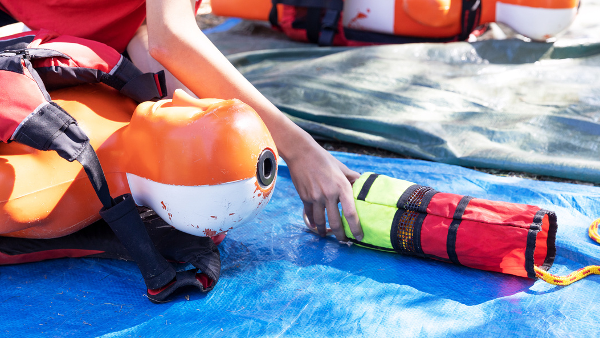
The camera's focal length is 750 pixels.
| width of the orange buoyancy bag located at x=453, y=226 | 8.9 cm |
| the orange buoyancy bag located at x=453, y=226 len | 27.0 cm |
